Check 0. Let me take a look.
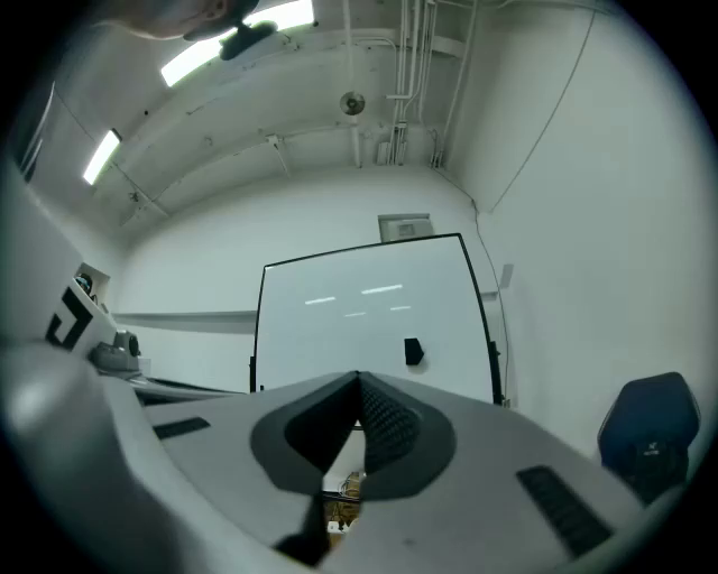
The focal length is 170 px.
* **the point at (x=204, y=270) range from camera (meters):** 1.3
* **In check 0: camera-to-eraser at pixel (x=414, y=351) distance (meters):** 0.7
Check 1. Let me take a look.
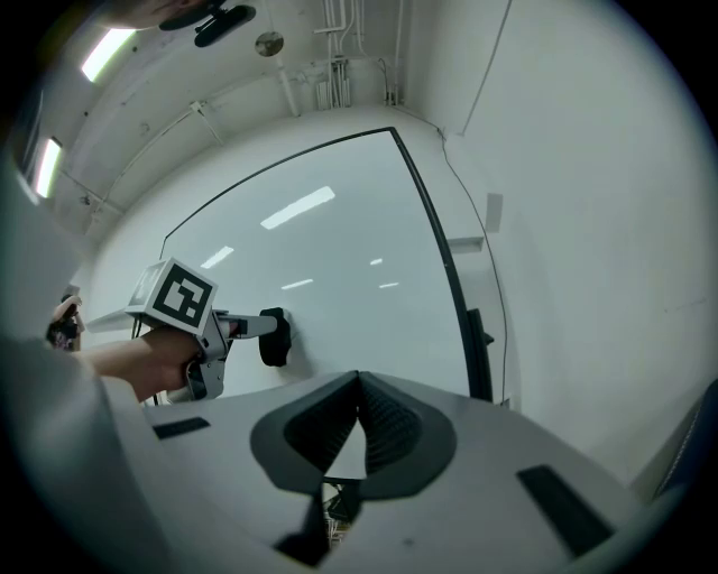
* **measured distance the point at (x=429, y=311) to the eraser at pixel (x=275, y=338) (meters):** 0.3
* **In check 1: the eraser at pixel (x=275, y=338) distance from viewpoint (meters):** 0.3
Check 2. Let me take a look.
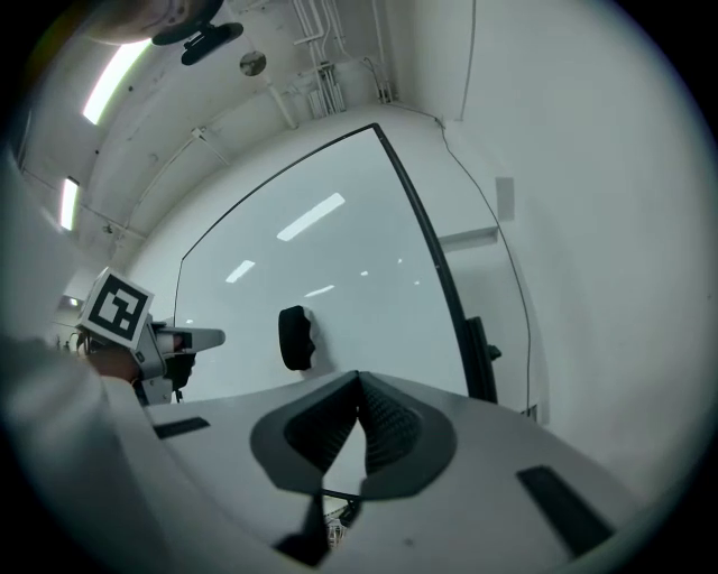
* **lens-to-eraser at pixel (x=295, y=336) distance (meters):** 0.3
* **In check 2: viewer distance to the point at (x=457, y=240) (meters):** 0.7
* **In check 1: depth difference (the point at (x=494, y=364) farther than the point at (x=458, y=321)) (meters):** 0.3
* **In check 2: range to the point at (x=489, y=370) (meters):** 0.2
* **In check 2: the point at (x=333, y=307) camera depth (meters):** 0.3
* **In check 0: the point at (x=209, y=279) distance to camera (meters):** 1.2
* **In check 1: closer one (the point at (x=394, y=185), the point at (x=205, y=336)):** point at (x=205, y=336)
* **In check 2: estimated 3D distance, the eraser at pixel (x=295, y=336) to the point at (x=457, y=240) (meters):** 0.7
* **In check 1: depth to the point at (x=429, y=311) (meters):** 0.3
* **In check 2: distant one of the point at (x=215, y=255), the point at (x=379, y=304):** point at (x=215, y=255)
